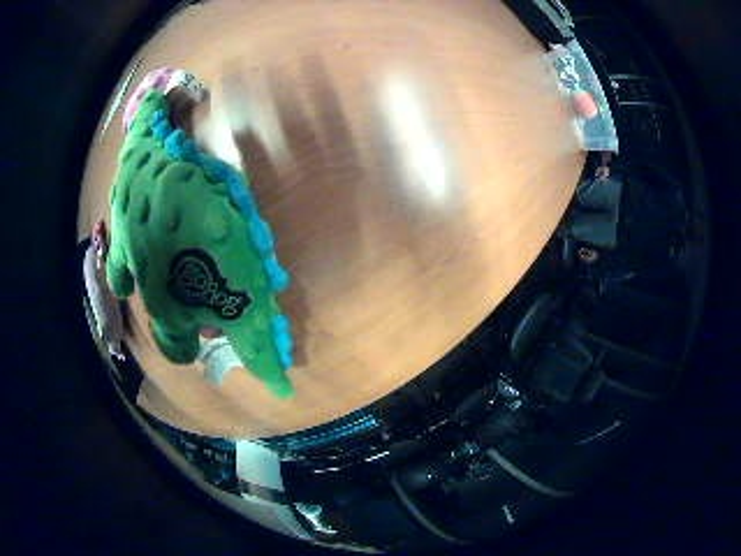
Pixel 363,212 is 0.00 m above the tabletop.
